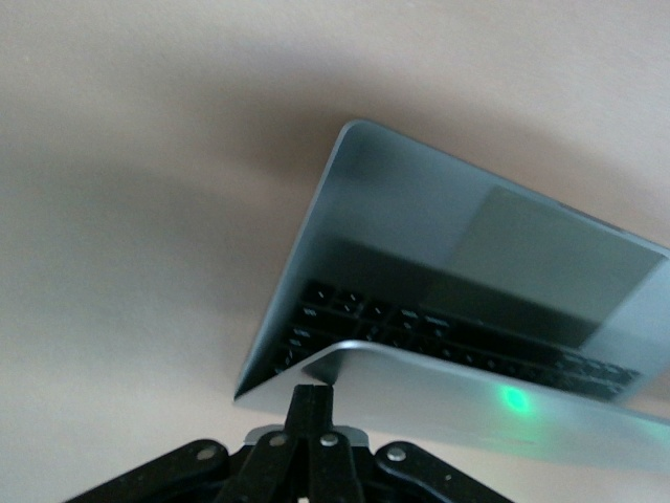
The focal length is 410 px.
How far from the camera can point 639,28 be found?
0.18 meters

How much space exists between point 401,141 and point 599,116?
0.10 metres

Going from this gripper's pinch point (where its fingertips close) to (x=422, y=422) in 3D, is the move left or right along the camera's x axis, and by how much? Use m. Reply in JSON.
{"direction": "right", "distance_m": 0.057}

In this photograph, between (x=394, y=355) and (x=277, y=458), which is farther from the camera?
(x=394, y=355)

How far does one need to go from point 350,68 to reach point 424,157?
0.184ft

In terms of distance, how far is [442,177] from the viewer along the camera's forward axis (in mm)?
210

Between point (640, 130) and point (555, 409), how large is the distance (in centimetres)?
15.0

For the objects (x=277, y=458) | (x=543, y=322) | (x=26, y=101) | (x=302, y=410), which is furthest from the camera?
(x=543, y=322)

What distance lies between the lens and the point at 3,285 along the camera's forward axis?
0.22 meters

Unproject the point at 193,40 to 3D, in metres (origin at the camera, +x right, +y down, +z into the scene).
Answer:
(-0.061, -0.090, 0.168)

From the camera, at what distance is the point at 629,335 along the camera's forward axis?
0.29 metres

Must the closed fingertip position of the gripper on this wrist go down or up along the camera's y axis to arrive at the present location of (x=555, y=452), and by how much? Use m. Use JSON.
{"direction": "down", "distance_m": 0.065}

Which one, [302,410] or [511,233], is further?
[511,233]

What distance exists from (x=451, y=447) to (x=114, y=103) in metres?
0.34

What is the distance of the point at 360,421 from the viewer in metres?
0.23

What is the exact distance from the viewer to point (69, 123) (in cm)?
18.0

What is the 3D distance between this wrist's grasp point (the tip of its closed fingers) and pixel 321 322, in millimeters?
90

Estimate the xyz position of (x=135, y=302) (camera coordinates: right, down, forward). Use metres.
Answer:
(-0.119, 0.027, 0.236)

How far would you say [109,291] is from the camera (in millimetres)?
230

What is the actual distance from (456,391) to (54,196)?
8.29 inches

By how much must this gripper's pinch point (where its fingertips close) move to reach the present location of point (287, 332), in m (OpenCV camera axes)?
(-0.021, -0.014, 0.090)

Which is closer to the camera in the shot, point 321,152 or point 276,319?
point 321,152

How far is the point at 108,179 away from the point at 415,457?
0.18 meters

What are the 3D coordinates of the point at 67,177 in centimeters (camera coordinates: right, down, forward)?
(-13.0, -3.8, 19.3)

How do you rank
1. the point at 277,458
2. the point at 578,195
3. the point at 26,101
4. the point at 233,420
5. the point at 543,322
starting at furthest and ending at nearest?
the point at 233,420
the point at 543,322
the point at 578,195
the point at 26,101
the point at 277,458

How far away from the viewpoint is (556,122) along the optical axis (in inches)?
8.02

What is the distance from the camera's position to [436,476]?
100 millimetres
